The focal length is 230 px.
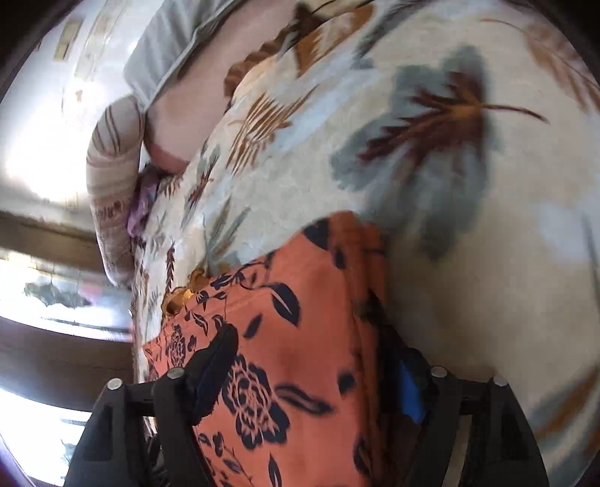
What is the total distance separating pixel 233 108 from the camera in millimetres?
334

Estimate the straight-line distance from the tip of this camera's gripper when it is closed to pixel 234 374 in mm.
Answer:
78

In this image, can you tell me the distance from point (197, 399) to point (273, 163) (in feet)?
0.682

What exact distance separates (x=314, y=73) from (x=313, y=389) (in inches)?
11.79

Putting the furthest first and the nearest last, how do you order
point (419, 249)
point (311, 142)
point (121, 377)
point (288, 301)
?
point (121, 377)
point (311, 142)
point (288, 301)
point (419, 249)

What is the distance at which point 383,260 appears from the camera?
104 millimetres

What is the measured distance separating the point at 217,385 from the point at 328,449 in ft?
0.208

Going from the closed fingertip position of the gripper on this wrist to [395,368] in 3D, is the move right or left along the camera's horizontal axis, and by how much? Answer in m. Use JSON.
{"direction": "right", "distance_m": 0.035}

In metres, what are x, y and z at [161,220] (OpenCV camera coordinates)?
(-0.380, -0.112, 0.528)

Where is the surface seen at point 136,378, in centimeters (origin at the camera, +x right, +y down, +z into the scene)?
(-60.5, 42.1, 59.8)

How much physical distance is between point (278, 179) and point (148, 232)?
594 millimetres

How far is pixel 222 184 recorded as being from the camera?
290 millimetres

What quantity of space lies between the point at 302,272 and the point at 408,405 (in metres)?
0.080

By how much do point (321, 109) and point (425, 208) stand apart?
14.0cm

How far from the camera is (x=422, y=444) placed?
0.134 ft

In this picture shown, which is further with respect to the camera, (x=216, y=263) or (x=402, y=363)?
(x=216, y=263)

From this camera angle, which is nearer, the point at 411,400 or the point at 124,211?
the point at 411,400

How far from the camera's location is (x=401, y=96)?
121mm

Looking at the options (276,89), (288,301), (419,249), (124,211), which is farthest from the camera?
(124,211)

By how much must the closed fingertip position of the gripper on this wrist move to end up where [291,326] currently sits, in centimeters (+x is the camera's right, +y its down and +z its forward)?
(-0.8, -0.1, -0.5)

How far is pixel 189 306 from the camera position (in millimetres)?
245

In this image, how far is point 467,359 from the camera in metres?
0.077

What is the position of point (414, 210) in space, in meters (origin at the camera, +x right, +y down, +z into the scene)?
(0.059, -0.027, 0.110)

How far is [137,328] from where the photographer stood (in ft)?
2.032

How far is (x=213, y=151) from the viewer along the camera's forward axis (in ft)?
1.169

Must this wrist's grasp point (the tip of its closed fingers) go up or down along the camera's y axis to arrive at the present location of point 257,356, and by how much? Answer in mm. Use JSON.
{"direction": "down", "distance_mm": 25}
